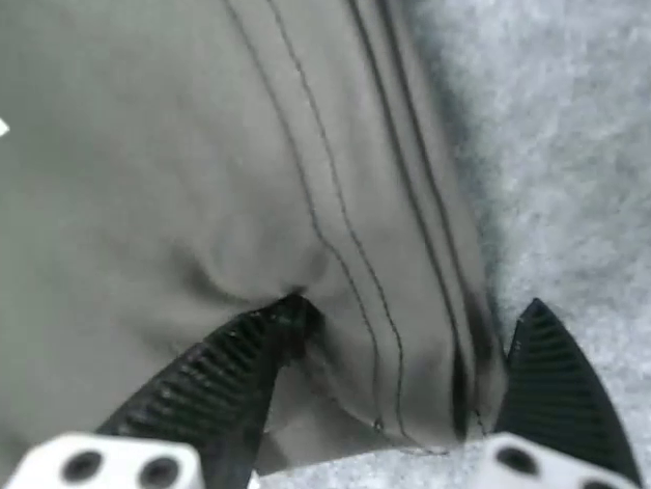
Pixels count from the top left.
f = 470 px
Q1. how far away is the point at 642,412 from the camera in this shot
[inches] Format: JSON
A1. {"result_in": 4.5}

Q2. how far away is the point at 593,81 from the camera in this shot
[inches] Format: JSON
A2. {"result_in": 3.4}

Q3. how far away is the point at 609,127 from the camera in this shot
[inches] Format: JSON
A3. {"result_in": 3.5}

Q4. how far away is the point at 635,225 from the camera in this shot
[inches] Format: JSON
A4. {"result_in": 3.8}

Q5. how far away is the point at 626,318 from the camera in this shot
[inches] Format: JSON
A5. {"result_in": 4.1}

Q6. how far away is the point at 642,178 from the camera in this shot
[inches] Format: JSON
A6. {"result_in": 3.6}

